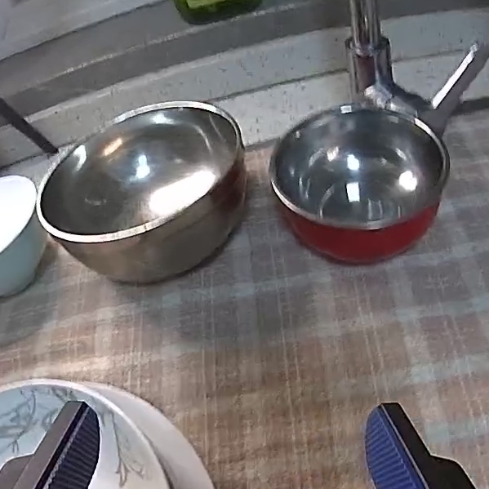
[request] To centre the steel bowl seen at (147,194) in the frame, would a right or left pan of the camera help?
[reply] left
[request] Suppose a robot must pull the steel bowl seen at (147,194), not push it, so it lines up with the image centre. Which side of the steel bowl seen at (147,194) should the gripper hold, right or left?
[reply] right
